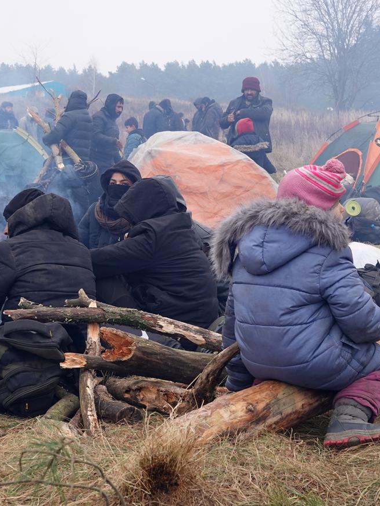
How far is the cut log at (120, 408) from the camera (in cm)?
379.5
